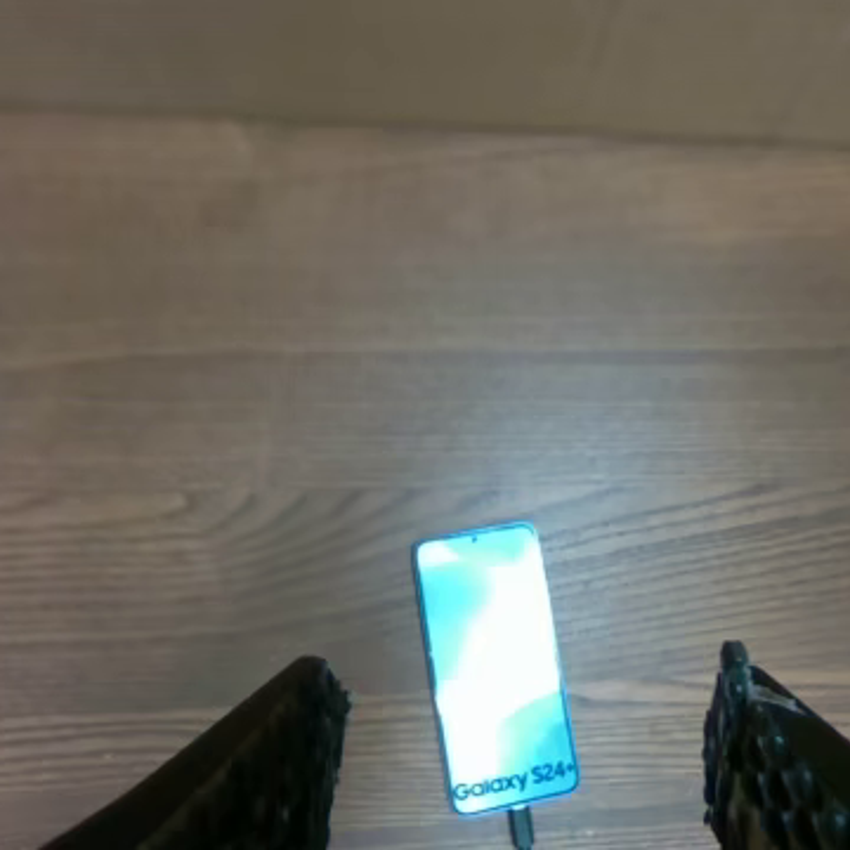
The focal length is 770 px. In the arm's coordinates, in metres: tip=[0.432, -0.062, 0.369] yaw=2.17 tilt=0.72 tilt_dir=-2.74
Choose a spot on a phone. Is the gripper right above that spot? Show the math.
Phone: at (478, 567)
Where the gripper would land: (421, 634)
Gap right in the picture ≈ 0.032 m
Gap up in the picture ≈ 0.040 m
Picture right, in the arm's axes = (cos(yaw), sin(yaw)) = (cos(2.17), sin(2.17)) = (-0.564, 0.826)
Picture up, in the arm's axes = (-sin(yaw), cos(yaw)) = (-0.826, -0.564)
Move = gap right · picture right + gap up · picture up = 0.032 · (-0.564, 0.826) + 0.040 · (-0.826, -0.564) = (-0.051, 0.004) m
Goal = tip + move = (0.432, -0.062) + (-0.051, 0.004) = (0.381, -0.058) m
Length of the move = √((-0.051)² + 0.004²) = 0.051 m
Lined up (within 0.02 m)? 0.051 ≥ 0.02, so no
